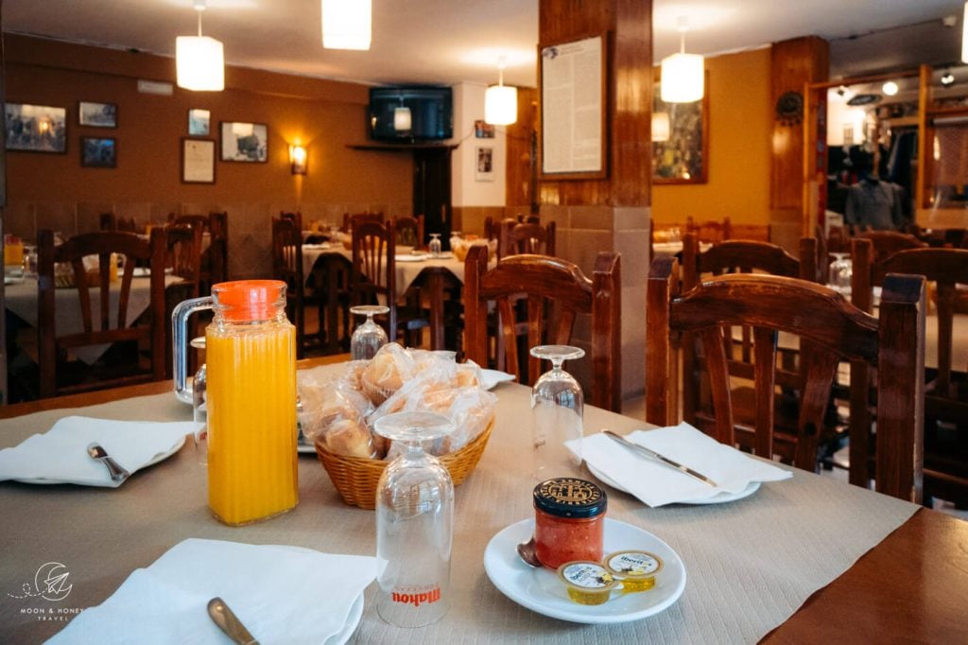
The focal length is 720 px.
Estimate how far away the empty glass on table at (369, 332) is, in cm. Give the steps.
Edges: (369, 305), (369, 359)
Actual span ~ 10.4 cm
Span in pixels = 359 - 305 = 54 px
Distance = focal length * actual span / span in pixels = 720 * 10.4 / 54 = 138.7 cm
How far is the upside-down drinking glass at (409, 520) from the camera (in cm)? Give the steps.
Edges: (413, 411), (416, 627)
Actual span ~ 20.2 cm
Span in pixels = sqrt((416 - 413)**2 + (627 - 411)**2) = 216 px
Distance = focal length * actual span / span in pixels = 720 * 20.2 / 216 = 67.3 cm
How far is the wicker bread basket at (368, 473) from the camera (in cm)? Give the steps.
Edges: (317, 458), (493, 429)
Actual span ~ 21.1 cm
Span in pixels = sqrt((493 - 317)**2 + (458 - 429)**2) = 178 px
Distance = focal length * actual span / span in pixels = 720 * 21.1 / 178 = 85.3 cm
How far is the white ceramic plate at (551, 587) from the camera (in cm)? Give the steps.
Edges: (483, 568), (686, 568)
Actual span ~ 18.9 cm
Span in pixels = 686 - 483 = 203 px
Distance = focal length * actual span / span in pixels = 720 * 18.9 / 203 = 67.0 cm
